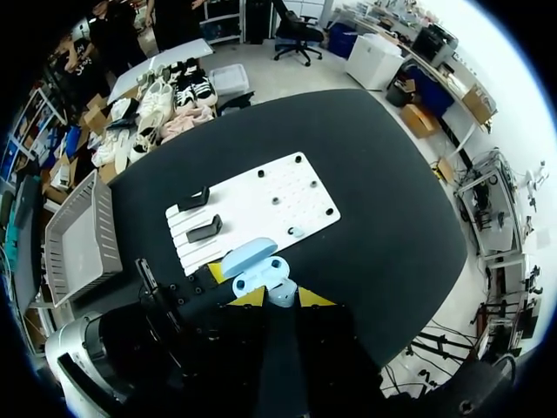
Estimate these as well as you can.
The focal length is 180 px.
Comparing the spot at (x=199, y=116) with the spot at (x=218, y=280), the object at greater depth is the spot at (x=199, y=116).
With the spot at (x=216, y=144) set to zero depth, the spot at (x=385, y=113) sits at 9.7 cm.
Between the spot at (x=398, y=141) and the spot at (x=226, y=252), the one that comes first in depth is the spot at (x=226, y=252).
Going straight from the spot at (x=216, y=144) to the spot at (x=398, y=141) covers 48.8 cm.
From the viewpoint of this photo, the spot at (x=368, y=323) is 29.0 cm away.
